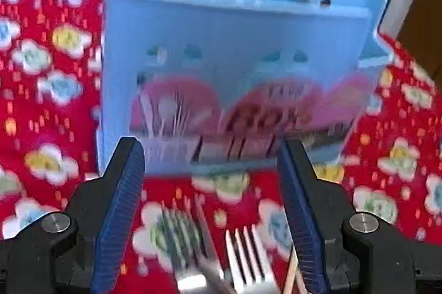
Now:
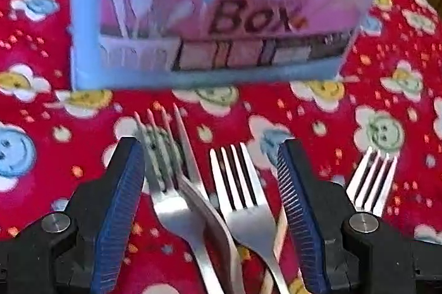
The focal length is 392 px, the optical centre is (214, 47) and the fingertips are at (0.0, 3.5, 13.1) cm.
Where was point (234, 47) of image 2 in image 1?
[247, 142]
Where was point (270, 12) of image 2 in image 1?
[280, 113]
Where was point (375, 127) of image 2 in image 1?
[371, 206]
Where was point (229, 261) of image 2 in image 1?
out of view
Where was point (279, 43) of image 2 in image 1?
[287, 136]
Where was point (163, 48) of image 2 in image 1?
[185, 144]
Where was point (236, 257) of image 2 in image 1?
out of view
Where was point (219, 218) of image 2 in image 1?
[232, 292]
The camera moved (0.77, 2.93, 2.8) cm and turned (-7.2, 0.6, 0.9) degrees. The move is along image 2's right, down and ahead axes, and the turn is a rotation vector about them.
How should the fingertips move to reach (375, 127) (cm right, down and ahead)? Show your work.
In image 1: (371, 206)
Lens distortion: too large to triangulate
Estimated depth: about 23.4 cm
Right of the camera: about 10.4 cm
Down from the camera: about 5.1 cm
From the fingertips = (right, down, depth) - fingertips = (10.4, 5.1, 23.4) - (0.0, 3.5, 13.1) = (10.4, 1.6, 10.3) cm
Would the fingertips close on that exact spot? no
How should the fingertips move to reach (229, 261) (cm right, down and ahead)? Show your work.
In image 1: out of view, so can't triangulate
Estimated depth: about 14.7 cm
Right of the camera: about 0.6 cm
Down from the camera: about 9.0 cm
From the fingertips = (right, down, depth) - fingertips = (0.6, 9.0, 14.7) - (0.0, 3.5, 13.1) = (0.6, 5.5, 1.6) cm
Would the fingertips close on that exact spot? no
